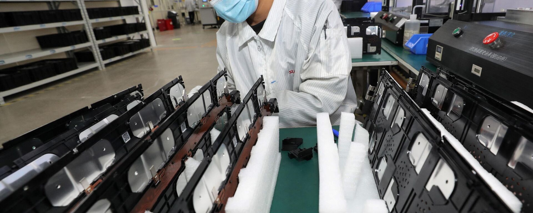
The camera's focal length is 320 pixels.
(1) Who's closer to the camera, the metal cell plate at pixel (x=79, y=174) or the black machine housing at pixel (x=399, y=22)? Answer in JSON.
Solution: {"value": "metal cell plate"}
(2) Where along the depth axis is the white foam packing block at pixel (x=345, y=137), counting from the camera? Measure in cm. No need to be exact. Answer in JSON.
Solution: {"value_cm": 87}
